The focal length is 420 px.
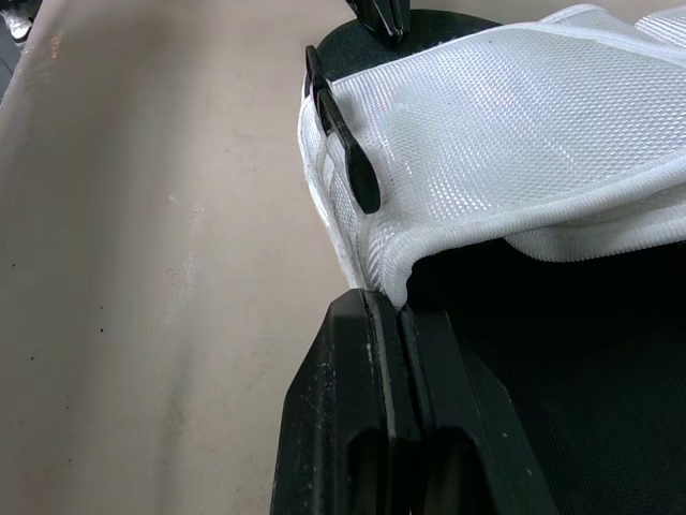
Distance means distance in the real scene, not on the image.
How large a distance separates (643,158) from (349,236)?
6.2cm

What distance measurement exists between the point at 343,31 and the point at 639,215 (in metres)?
0.115

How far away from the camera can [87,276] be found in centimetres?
15.9

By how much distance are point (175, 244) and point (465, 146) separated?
116 mm

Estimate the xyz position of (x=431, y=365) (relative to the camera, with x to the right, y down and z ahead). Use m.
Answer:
(0.013, 0.016, 0.063)

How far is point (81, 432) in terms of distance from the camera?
0.126 metres

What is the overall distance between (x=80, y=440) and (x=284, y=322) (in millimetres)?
70

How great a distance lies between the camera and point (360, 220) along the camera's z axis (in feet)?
0.292

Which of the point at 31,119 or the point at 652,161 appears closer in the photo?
the point at 652,161

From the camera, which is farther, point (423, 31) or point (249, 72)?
point (249, 72)

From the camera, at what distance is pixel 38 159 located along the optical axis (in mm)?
202

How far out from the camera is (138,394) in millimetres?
130

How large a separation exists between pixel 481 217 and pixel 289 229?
0.091 m

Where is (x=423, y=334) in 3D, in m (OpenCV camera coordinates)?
(0.013, 0.012, 0.068)

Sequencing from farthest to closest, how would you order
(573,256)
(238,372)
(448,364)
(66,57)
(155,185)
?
(66,57) → (155,185) → (238,372) → (573,256) → (448,364)

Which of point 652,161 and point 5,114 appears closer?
point 652,161

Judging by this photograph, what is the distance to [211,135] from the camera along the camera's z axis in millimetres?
195

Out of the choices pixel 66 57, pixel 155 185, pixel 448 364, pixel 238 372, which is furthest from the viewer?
pixel 66 57

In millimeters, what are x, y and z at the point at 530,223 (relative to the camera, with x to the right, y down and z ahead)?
(35, -7, 80)

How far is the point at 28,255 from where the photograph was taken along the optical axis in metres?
0.169

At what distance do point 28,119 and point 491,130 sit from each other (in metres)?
0.244

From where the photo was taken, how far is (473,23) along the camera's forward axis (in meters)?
0.147

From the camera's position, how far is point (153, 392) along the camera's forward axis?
0.427ft
